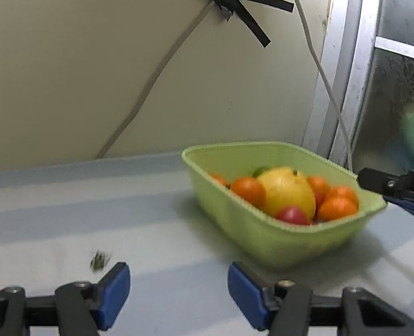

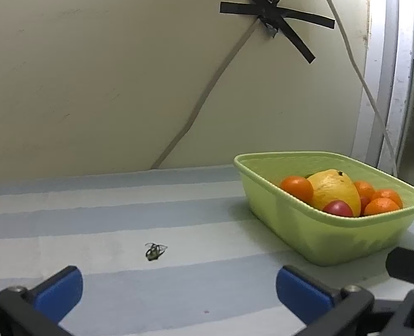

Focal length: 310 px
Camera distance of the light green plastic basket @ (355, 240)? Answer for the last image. The depth is 0.223 metres.
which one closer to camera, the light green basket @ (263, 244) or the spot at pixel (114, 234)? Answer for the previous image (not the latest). I'd say the light green basket @ (263, 244).
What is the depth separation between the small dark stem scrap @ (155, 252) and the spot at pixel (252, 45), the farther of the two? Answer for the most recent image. Close to 0.227 metres.
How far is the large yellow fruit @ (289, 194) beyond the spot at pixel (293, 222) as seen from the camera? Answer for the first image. Roughly 0.034 metres farther from the camera.
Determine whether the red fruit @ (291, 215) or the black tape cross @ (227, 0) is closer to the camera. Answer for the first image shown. The closer one is the red fruit.
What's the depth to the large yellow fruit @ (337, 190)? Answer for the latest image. Roughly 0.260 metres from the viewpoint.
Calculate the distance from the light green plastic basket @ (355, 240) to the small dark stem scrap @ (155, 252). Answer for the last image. About 0.164 metres.
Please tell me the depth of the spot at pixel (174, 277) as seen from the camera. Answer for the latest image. About 0.217 metres from the camera.
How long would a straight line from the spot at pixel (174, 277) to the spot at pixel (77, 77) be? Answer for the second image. They're about 0.313 metres apart.
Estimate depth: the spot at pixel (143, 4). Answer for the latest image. Looks like 0.392 metres.
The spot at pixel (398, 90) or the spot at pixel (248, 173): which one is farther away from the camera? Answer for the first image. I'd go with the spot at pixel (398, 90).
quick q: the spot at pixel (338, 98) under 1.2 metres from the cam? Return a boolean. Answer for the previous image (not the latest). True
